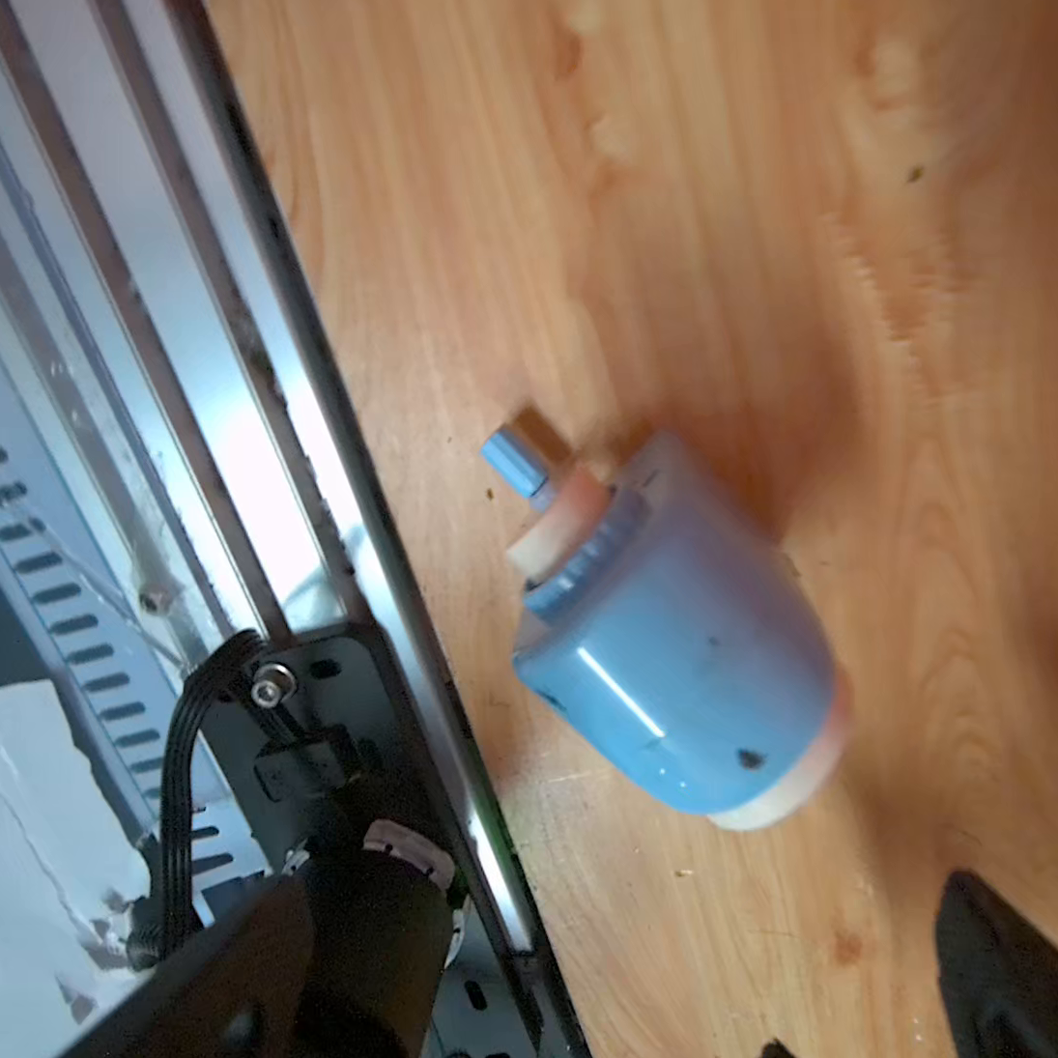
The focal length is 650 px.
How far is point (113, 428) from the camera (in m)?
0.200
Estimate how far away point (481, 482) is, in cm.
20.5
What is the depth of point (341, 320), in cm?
19.1
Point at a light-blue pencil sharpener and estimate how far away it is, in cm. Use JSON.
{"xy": [672, 645], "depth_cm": 12.7}
